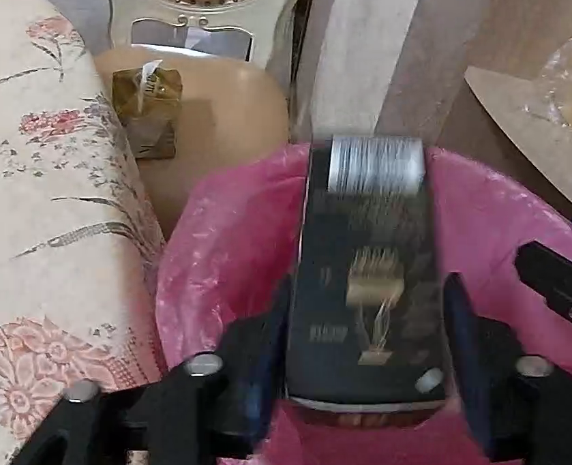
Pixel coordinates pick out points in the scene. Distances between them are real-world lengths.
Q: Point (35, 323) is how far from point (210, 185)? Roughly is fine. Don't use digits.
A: eleven centimetres
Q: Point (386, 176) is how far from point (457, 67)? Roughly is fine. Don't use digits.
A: twenty-eight centimetres
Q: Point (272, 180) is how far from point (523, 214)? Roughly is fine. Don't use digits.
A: seventeen centimetres
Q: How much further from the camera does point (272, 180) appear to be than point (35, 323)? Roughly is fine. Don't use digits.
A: five centimetres
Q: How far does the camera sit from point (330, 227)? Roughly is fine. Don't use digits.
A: eleven centimetres
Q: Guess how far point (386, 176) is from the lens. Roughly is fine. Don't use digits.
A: eleven centimetres
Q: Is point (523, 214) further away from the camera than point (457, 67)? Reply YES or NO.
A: NO
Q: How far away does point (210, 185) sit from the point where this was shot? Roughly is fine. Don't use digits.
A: twenty-one centimetres
